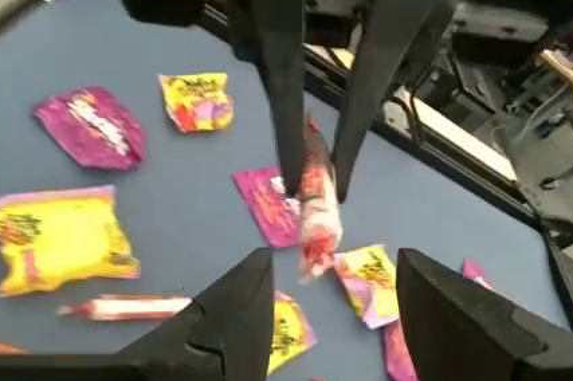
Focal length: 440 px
**Give me the depth of the magenta packet at <95, 129>. Use a full sentence.**
The distance from the camera to the magenta packet at <95, 129> is 332mm.

**How far apart are the fingertips and the yellow packet at <57, 232>? Reply in plain English.**
Straight-line range from the fingertips to the yellow packet at <57, 232>: 211mm.

**How far must I translate sideways so my jaws align with the magenta packet at <95, 129>? Use a full sentence.**
The sideways correction needed to align the end effector with the magenta packet at <95, 129> is 165mm to the left.

